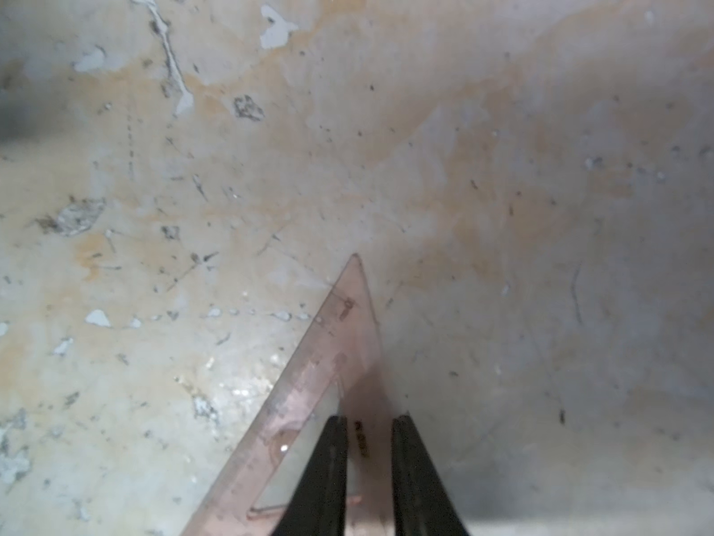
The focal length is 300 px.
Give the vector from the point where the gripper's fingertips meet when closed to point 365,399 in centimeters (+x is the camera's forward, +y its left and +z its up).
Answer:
(0.2, 0.0, 0.9)

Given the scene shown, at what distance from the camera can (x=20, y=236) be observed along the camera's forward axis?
0.102 m

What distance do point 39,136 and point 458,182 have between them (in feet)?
0.442

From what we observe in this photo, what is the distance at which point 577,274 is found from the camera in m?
0.091

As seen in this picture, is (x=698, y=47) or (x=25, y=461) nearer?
(x=698, y=47)

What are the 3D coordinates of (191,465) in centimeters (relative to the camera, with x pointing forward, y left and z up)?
(10.6, 5.7, -6.3)

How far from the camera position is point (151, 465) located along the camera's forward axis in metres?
0.107

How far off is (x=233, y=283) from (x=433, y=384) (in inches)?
2.84

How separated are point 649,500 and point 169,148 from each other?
18.9 centimetres

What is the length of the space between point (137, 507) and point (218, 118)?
0.418 feet

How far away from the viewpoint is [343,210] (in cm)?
9.4

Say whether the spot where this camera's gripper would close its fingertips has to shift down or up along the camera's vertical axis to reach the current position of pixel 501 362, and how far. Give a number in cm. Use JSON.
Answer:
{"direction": "up", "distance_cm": 2.0}

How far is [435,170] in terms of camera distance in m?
0.091

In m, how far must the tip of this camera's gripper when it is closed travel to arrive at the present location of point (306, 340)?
0.033

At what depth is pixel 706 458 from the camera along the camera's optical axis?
0.095m

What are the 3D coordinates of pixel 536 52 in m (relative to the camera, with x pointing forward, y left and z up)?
(0.086, -0.053, 0.060)

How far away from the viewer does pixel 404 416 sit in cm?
9.6

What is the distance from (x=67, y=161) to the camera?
0.098 meters

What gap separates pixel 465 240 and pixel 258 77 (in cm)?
7.9

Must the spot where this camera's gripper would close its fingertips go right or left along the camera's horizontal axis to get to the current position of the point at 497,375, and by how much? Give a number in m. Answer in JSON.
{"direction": "right", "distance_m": 0.042}

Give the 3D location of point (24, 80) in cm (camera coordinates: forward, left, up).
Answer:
(9.7, 10.6, 5.5)

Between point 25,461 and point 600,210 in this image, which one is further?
point 25,461

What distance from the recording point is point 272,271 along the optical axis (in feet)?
0.320

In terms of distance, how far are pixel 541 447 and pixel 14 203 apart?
0.188 meters
